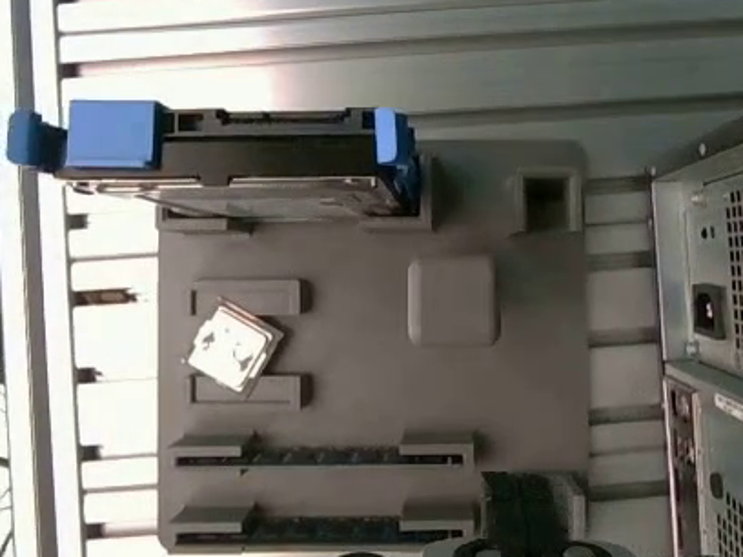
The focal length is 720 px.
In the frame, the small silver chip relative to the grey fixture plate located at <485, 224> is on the left.
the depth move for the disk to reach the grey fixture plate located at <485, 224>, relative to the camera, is farther
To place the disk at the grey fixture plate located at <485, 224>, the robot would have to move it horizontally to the right in the image.
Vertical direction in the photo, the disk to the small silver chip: down.
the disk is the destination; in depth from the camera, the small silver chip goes closer
